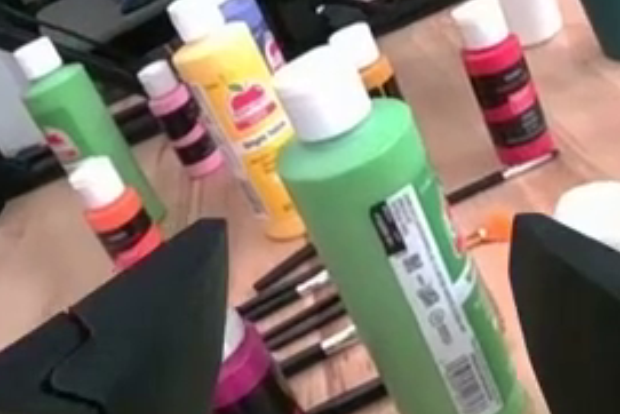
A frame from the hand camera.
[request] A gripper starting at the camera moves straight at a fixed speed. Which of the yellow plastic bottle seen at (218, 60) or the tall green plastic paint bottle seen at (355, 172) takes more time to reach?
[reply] The yellow plastic bottle
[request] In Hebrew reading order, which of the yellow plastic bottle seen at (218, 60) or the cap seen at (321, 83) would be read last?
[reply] The yellow plastic bottle
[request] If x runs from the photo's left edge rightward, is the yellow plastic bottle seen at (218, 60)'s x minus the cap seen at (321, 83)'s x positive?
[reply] No
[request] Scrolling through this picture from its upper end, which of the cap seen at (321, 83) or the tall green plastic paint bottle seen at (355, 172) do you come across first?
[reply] The cap
